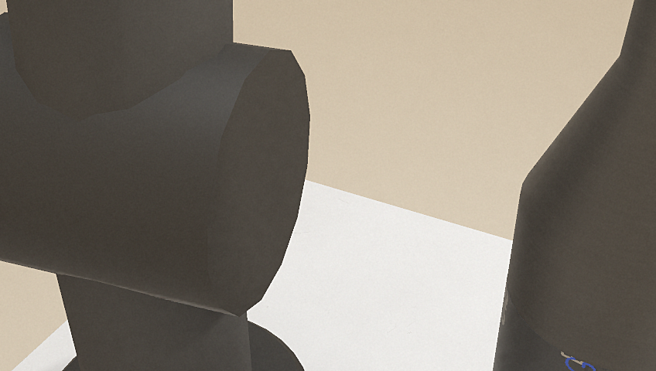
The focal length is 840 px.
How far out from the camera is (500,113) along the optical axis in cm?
191.6

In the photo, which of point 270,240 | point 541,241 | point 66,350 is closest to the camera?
point 541,241

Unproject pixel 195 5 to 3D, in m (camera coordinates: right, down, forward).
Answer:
(-0.043, -0.058, 0.269)

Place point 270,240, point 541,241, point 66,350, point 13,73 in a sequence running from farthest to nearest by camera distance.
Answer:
point 66,350, point 270,240, point 13,73, point 541,241

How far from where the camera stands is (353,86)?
202.6cm

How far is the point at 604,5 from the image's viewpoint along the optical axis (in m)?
2.42

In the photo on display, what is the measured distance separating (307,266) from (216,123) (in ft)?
0.92

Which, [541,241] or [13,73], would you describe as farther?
[13,73]

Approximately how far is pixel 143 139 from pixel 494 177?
58.75 inches

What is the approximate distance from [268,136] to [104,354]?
4.45 inches

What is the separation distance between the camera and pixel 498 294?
20.06 inches

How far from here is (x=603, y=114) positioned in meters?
0.24

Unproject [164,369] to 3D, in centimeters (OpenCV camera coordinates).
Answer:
(-6.5, 7.3, 33.4)

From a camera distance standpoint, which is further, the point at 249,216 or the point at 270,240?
the point at 270,240

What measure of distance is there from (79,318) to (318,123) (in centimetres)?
156.9

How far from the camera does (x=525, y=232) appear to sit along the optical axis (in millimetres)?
268

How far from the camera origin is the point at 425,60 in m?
2.13

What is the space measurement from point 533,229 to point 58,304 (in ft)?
4.17

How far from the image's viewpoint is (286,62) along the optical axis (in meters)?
0.30

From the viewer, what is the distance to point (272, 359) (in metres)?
0.42

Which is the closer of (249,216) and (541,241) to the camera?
(541,241)

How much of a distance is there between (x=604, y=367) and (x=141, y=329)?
0.553 feet

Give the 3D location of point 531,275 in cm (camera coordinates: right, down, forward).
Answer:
(6.5, 2.9, 26.9)
